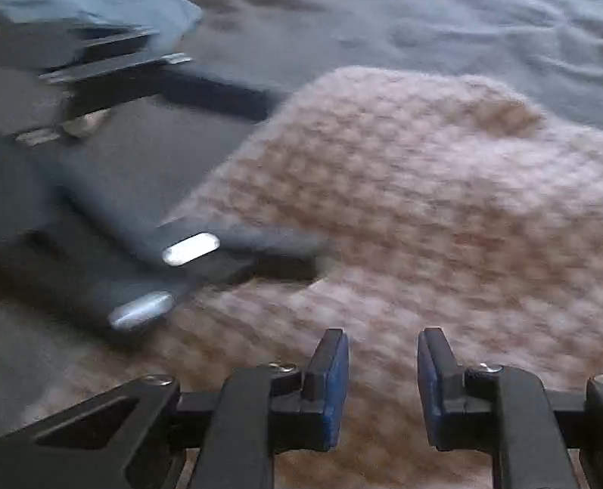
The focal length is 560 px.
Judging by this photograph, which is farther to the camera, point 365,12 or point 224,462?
point 365,12

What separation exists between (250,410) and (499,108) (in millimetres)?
241

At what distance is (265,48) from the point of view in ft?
1.90

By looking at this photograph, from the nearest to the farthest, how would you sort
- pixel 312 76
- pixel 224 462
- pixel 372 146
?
pixel 224 462
pixel 372 146
pixel 312 76

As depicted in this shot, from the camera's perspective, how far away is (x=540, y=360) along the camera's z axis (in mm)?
194

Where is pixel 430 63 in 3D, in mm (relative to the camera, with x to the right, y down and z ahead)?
(119, -171, 503)

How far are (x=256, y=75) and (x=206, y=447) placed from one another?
0.49m

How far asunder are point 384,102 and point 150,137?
262 mm

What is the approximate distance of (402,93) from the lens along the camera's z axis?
0.29m

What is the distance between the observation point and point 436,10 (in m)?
0.60

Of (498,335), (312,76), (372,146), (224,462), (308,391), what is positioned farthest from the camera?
(312,76)

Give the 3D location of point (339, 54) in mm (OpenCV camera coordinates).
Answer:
(35, -189, 541)

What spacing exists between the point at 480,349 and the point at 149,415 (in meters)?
0.15

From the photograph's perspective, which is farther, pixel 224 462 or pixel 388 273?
pixel 388 273

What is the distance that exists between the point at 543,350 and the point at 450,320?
0.04 m

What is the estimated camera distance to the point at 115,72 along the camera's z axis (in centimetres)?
19.1

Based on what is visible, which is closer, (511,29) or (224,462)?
(224,462)

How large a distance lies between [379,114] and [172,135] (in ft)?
0.81

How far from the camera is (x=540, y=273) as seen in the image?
0.21 meters

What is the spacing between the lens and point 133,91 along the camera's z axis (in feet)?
0.68

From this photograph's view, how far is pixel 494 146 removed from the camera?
0.851ft

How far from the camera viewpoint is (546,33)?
20.78 inches

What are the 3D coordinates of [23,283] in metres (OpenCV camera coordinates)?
(-0.064, 0.009, 0.119)
